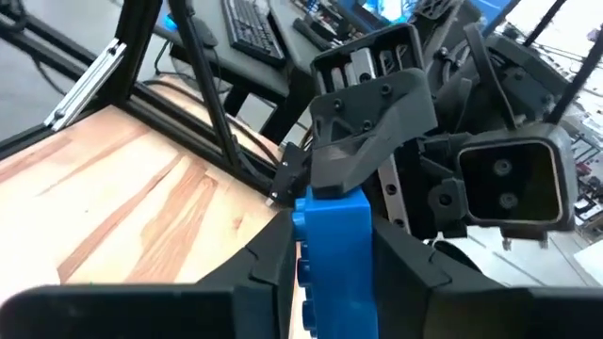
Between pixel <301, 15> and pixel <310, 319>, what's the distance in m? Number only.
1.255
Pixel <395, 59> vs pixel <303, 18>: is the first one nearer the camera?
Yes
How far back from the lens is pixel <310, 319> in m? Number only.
0.095
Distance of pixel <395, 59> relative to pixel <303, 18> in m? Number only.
1.106
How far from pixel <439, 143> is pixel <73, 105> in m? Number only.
0.467
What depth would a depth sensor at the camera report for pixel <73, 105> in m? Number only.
0.419
